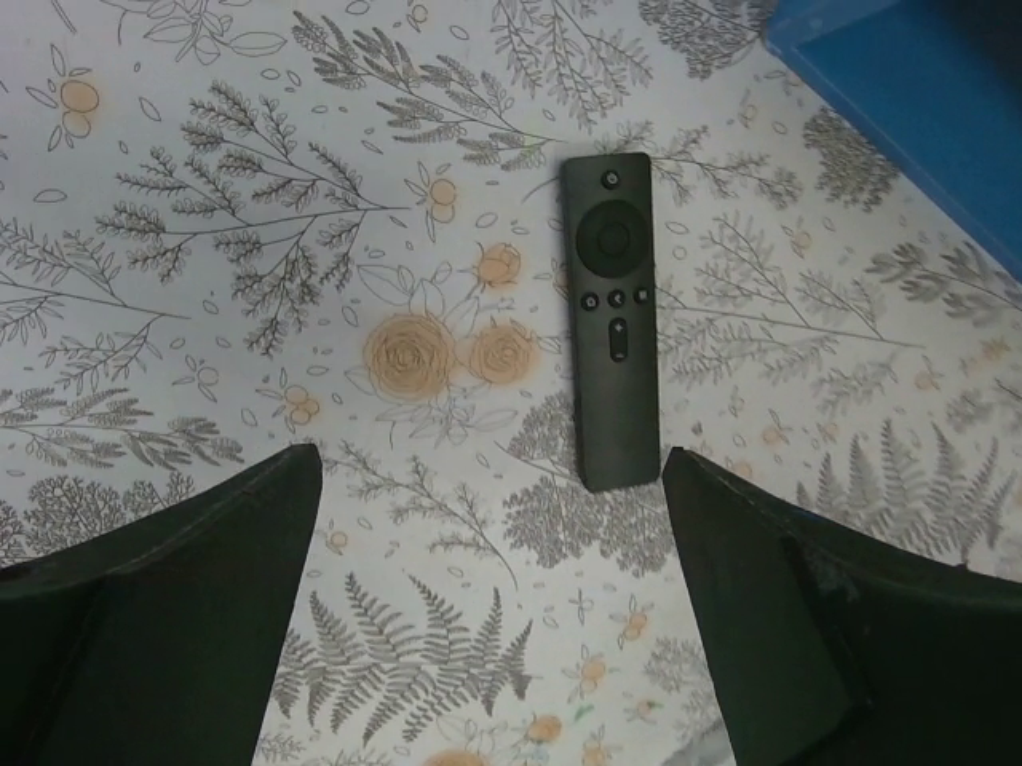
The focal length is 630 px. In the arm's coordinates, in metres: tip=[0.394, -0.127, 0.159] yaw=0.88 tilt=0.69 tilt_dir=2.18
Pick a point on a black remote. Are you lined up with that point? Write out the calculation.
Black remote: at (609, 187)
Going straight down, the gripper lands at: (431, 364)
Gap right in the image ≈ 0.073 m
Gap up in the image ≈ 0.075 m
Image right, in the arm's axes = (cos(yaw), sin(yaw)) = (cos(0.88), sin(0.88)) = (0.637, 0.771)
Image up, in the arm's axes = (-sin(yaw), cos(yaw)) = (-0.771, 0.637)
Move = gap right × image right + gap up × image up = 0.073 × (0.637, 0.771) + 0.075 × (-0.771, 0.637) = (-0.011, 0.104) m
Goal = tip + move = (0.394, -0.127) + (-0.011, 0.104) = (0.383, -0.023) m
Distance to move = √((-0.011)² + 0.104²) = 0.105 m
Lined up (within 0.02 m)? 0.105 ≥ 0.02, so no
